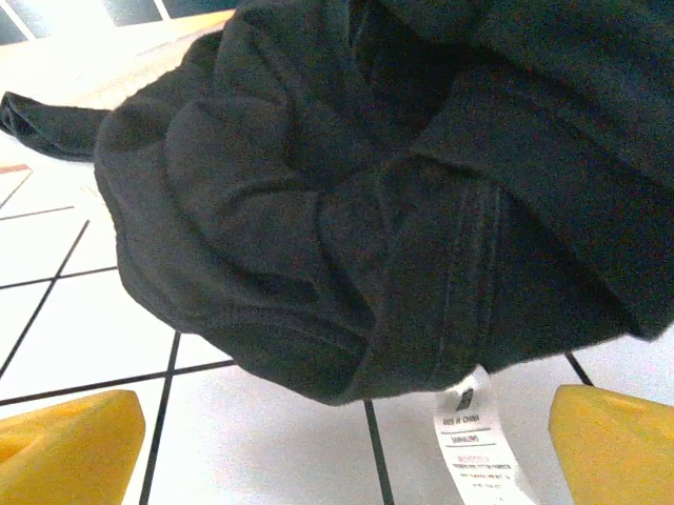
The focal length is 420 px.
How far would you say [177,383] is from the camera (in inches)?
8.43

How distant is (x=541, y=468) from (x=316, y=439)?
9.2 cm

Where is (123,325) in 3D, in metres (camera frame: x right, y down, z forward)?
(-0.129, 0.042, 0.250)

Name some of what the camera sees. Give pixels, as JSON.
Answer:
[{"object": "white care label", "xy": [479, 437]}]

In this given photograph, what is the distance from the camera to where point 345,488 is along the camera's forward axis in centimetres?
16.6

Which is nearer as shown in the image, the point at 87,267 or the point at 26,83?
the point at 87,267

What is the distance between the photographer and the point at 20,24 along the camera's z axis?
15.05 inches

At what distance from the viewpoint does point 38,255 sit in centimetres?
31.8

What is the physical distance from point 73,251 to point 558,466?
339 mm

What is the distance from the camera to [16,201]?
15.39 inches

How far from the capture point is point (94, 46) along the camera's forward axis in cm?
39.9

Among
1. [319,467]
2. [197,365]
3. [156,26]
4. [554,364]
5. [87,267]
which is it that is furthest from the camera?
[156,26]

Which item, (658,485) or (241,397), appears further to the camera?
(241,397)

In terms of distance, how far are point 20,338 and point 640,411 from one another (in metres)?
0.31

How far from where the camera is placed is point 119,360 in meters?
0.23

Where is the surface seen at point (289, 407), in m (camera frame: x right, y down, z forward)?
(-0.022, 0.071, 0.196)

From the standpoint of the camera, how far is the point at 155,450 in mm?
188

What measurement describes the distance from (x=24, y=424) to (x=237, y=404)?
0.13 metres
